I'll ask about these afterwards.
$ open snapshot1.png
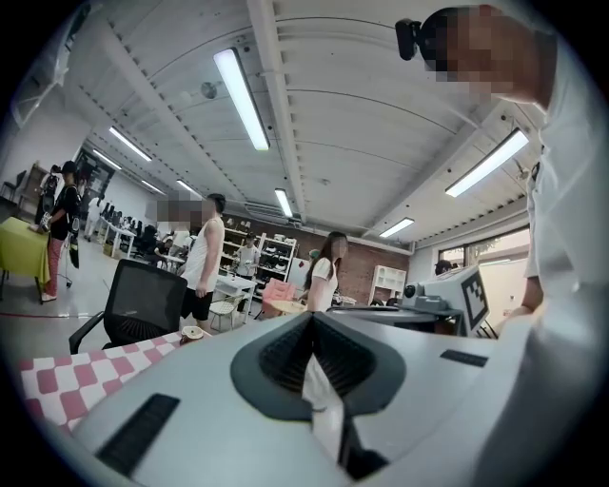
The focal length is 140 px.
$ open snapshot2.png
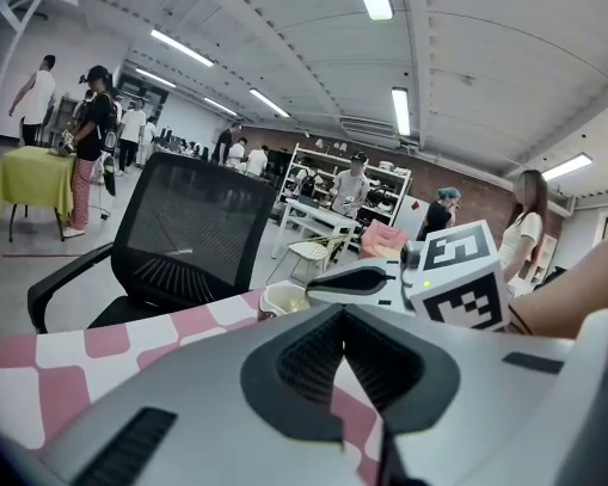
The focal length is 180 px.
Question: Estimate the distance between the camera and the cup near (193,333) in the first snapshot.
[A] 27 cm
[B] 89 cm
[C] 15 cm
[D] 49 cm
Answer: [D] 49 cm

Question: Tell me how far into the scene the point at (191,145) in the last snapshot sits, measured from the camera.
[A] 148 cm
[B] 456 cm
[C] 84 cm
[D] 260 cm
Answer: [B] 456 cm

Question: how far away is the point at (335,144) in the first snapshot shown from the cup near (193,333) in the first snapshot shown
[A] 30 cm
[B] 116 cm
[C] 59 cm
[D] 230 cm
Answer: [D] 230 cm

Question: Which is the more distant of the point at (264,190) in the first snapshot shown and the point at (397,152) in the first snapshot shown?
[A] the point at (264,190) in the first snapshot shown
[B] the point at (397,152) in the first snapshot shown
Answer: [A] the point at (264,190) in the first snapshot shown

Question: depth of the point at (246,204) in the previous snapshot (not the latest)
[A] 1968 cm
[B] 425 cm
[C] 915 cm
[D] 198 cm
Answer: [B] 425 cm

